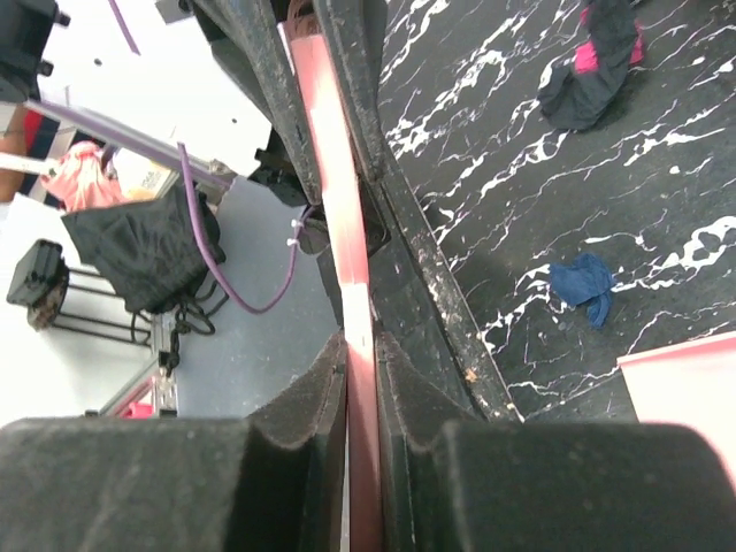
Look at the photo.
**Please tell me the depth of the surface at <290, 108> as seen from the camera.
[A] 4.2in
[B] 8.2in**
A

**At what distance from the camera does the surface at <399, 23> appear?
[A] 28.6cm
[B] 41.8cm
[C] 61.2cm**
C

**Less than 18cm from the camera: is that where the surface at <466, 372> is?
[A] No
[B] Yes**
A

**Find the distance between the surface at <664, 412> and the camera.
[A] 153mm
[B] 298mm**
B

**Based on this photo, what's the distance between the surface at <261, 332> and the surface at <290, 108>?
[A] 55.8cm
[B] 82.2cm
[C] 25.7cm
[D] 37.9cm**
A

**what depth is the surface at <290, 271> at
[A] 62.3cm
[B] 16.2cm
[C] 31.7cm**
A

